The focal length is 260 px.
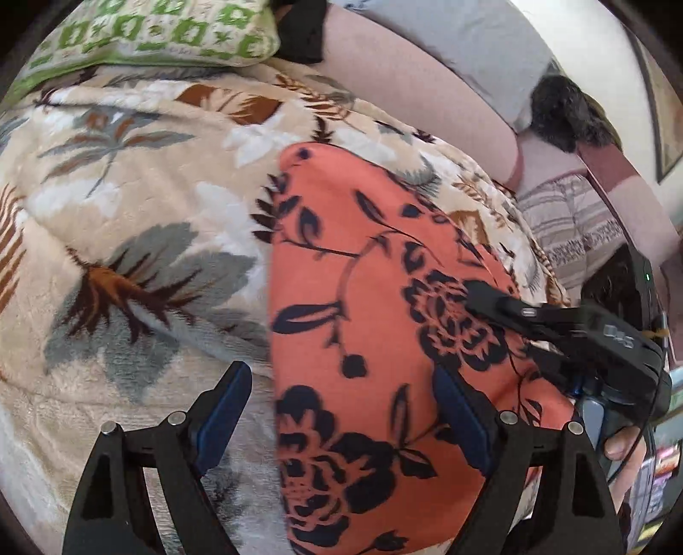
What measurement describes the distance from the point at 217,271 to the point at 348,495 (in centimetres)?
14.5

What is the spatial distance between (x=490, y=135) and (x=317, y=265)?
2.218 feet

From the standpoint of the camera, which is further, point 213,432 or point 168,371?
point 168,371

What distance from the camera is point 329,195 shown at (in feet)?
0.54

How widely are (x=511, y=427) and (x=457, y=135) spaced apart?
24.76 inches

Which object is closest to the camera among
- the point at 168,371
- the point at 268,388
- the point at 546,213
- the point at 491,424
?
the point at 491,424

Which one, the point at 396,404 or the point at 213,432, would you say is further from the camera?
the point at 396,404

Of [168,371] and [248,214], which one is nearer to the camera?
[168,371]

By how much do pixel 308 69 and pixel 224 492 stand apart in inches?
21.27

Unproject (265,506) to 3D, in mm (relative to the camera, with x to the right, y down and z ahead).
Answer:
(-39, 111, 99)

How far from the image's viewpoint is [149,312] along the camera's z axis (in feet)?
0.36

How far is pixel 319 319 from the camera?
0.397 ft

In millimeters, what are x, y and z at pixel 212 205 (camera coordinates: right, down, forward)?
(-96, -66, 171)

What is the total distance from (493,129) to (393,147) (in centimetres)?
39.0

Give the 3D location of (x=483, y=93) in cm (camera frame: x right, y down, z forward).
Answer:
(38.9, -54.6, 47.8)

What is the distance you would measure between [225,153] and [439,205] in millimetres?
305

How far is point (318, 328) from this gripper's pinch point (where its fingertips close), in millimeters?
24

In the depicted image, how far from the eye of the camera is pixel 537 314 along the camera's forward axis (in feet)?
0.37

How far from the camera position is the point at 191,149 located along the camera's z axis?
0.597ft

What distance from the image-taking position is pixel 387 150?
35.0 cm

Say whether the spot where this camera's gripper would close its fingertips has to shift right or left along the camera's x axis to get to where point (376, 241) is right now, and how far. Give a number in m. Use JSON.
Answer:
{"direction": "right", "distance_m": 0.021}

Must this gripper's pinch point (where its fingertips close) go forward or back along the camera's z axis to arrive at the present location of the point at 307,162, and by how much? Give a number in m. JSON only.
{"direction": "forward", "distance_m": 0.045}

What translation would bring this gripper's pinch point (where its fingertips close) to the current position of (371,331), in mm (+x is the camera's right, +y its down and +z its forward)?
(15, -17, -7)

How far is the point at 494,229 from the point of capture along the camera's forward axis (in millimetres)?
454

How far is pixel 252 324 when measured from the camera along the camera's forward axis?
15.1cm

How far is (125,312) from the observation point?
0.11 m

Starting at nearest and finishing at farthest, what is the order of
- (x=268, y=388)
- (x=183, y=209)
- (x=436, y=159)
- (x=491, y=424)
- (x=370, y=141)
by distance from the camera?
(x=491, y=424) < (x=268, y=388) < (x=183, y=209) < (x=370, y=141) < (x=436, y=159)
